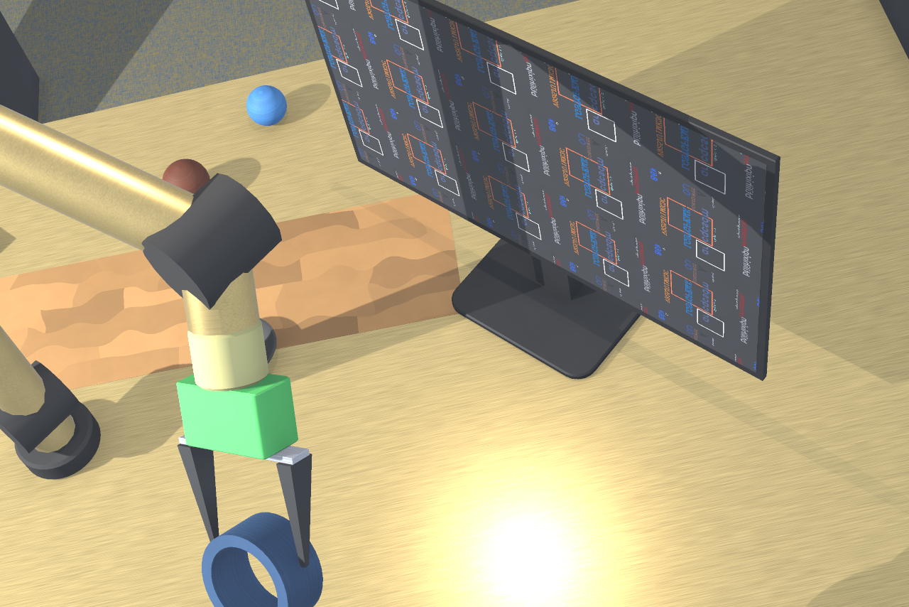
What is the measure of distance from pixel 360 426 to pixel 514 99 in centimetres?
47.5

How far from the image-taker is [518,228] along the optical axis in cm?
162.8

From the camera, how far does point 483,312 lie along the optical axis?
1.712 meters

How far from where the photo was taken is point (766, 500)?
152.0cm

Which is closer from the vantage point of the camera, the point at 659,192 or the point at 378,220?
the point at 659,192

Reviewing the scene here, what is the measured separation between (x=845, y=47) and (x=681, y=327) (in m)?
0.586

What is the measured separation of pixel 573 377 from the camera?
1.642m

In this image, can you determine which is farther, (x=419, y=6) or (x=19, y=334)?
(x=19, y=334)

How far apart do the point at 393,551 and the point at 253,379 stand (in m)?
0.507

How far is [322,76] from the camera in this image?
201.0 centimetres

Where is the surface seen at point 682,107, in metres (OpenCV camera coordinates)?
(0.315, -0.271, 1.866)

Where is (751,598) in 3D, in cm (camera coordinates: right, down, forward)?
(32.2, 31.9, 145.9)

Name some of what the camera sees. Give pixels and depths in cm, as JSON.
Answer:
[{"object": "ball", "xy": [266, 105], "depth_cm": 192.5}]

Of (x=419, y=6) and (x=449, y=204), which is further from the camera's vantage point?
(x=449, y=204)

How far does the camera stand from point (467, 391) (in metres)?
1.662

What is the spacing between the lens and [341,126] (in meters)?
1.947

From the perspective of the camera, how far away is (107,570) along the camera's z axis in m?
1.601

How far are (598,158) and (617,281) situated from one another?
21.5cm
